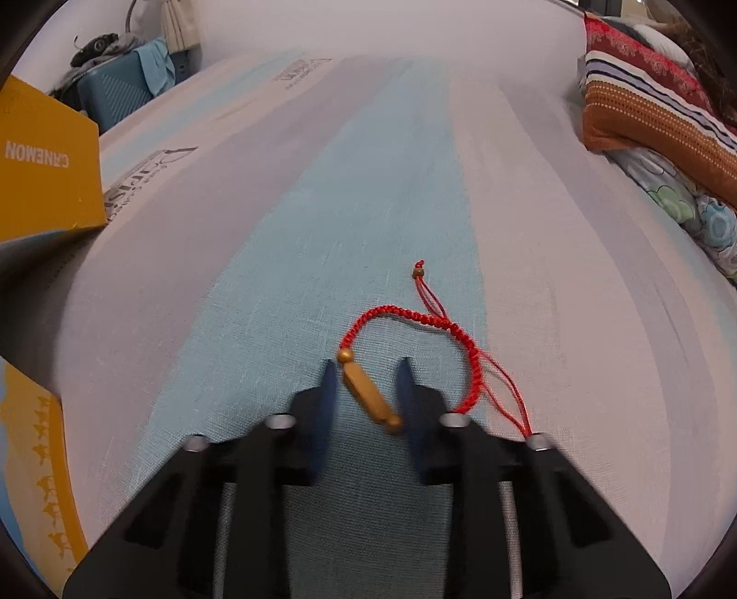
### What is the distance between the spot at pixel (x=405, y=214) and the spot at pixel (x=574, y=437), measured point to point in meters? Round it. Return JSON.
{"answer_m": 0.17}

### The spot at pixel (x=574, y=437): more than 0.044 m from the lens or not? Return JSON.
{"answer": true}

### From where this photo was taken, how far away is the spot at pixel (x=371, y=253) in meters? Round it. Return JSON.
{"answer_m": 0.16}

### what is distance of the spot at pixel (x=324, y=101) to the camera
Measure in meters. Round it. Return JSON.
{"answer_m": 0.38}

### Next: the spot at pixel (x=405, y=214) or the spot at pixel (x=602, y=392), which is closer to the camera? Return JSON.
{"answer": "spot at pixel (x=602, y=392)"}

